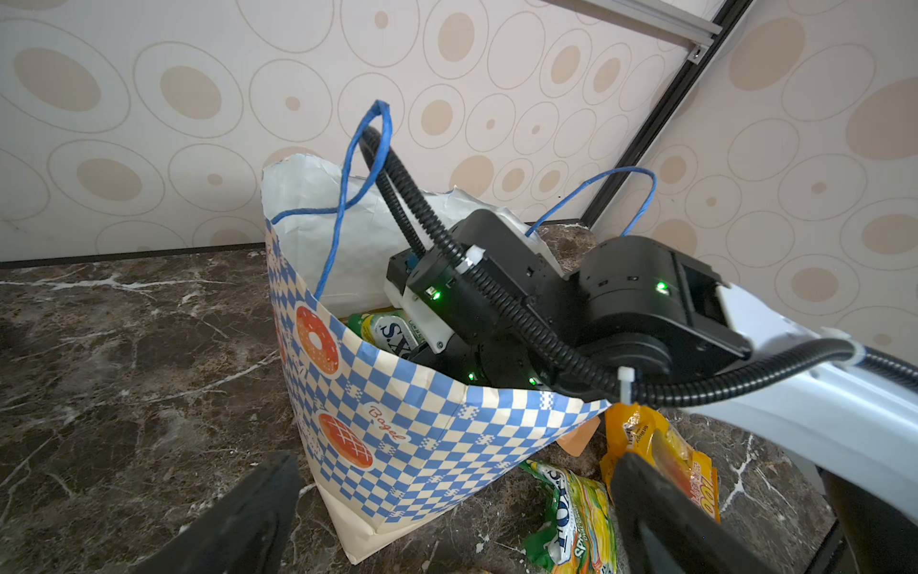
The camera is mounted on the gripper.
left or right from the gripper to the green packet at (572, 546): right
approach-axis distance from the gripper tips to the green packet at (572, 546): 11.8 cm
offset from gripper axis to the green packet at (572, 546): 12.2 cm right, 28.0 cm down
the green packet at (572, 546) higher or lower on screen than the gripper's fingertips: lower
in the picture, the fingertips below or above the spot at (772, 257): below
